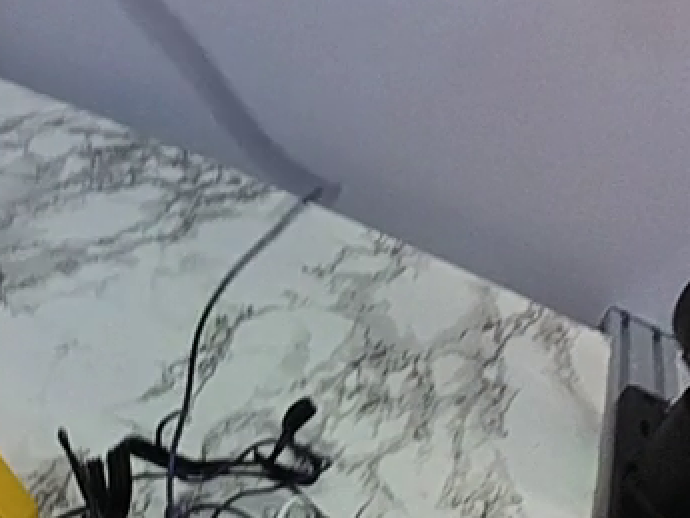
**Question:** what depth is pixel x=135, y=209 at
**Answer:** approx. 0.437 m

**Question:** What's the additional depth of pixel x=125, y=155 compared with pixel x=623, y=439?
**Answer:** approx. 0.150 m

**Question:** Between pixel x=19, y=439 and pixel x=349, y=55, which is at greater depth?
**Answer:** pixel x=349, y=55

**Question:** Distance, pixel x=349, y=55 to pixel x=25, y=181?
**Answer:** approx. 0.266 m

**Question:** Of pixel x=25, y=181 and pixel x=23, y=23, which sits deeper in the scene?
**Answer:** pixel x=23, y=23

